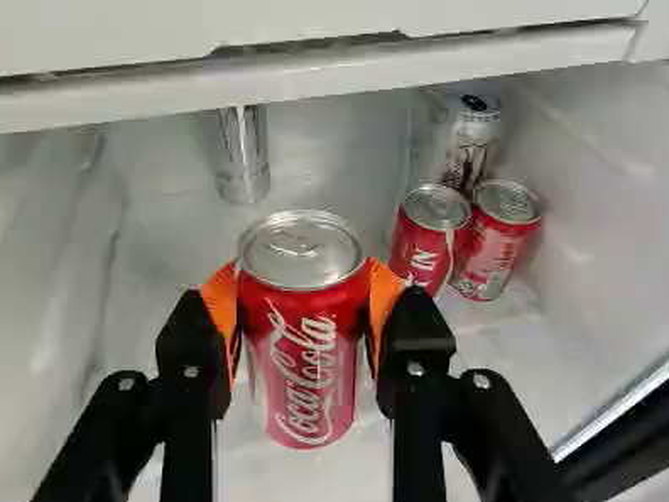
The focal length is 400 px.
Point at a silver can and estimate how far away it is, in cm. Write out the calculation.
Position in the image: (244, 159)
Opposite edges: (213, 156), (267, 153)
Apparent size = √((267 − 213)² + (156 − 153)²) = 54 px
Actual size ≈ 5.9 cm
Distance = focal length × actual size / apparent size = 400 × 5.9 / 54 = 43.7 cm
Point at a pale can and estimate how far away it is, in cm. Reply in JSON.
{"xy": [472, 137], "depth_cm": 33.8}
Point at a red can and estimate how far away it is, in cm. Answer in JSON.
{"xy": [303, 367], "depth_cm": 15.4}
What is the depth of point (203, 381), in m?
0.122
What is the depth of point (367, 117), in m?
0.509
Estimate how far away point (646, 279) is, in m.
0.269
